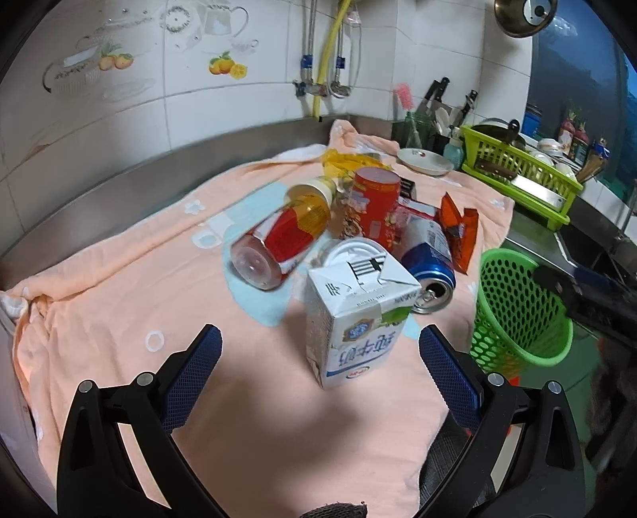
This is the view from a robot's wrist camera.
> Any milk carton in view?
Yep.
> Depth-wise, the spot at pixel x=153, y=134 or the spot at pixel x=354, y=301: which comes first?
The spot at pixel x=354, y=301.
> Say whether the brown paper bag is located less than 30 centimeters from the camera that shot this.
Brown paper bag not found.
